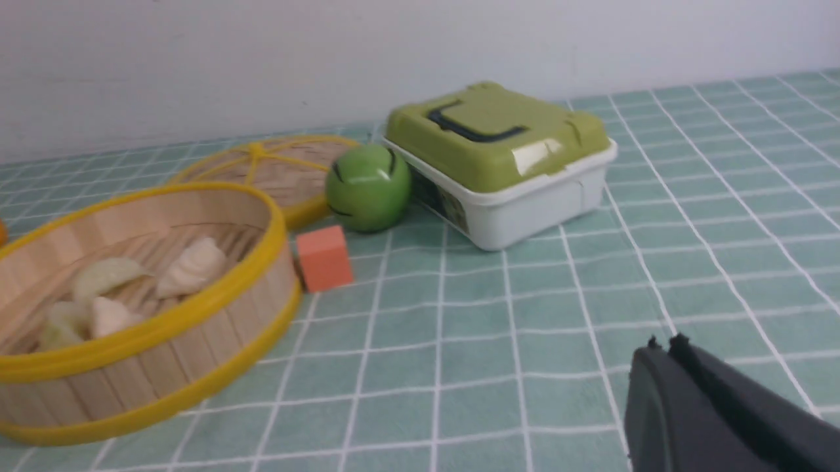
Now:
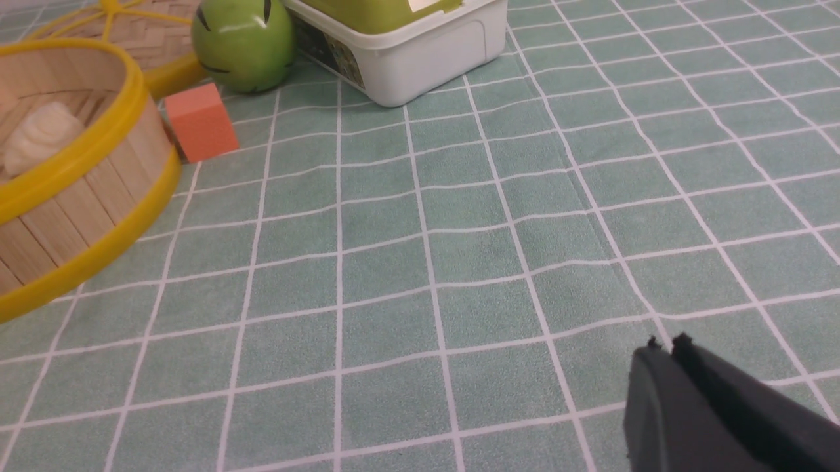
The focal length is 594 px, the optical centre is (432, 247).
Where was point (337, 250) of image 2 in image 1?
[435, 385]
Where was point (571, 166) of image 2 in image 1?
[664, 320]
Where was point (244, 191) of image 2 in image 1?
[354, 322]
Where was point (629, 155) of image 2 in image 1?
[723, 312]
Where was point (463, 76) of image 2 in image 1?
[560, 226]
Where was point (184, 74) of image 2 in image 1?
[310, 213]
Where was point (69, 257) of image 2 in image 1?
[199, 375]
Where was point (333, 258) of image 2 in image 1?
[431, 393]
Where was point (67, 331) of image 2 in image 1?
[189, 444]
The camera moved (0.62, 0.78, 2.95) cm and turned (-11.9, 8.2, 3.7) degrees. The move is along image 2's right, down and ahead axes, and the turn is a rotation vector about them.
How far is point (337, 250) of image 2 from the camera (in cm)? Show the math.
Match in image 1: (435, 385)
Lens distortion: small
Without the rotation = (435, 385) rotated by (11.9, -8.2, -3.7) degrees = (355, 262)
Shift in x = 355 - 337 = 18 px
Pixels from centre = 355 - 432 = -77 px
Depth = (focal length * move right - pixels from centre * move ahead) / shift = (594 * 0.62 - (-77) * 2.95) / 18 = (368.28 - (-227.15)) / 18 = 595.43 / 18 = 33.1 cm
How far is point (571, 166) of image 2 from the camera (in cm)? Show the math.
Match in image 1: (664, 320)
Lens distortion: small
Without the rotation = (664, 320) rotated by (11.9, -8.2, -3.7) degrees = (570, 184)
Shift in y = 184 - 166 = 18 px
Pixels from centre = 184 - 247 = -63 px
Depth = (focal length * move down - pixels from centre * move ahead) / shift = (594 * 0.78 - (-63) * 2.95) / 18 = (463.32 - (-185.85)) / 18 = 649.17 / 18 = 36.1 cm
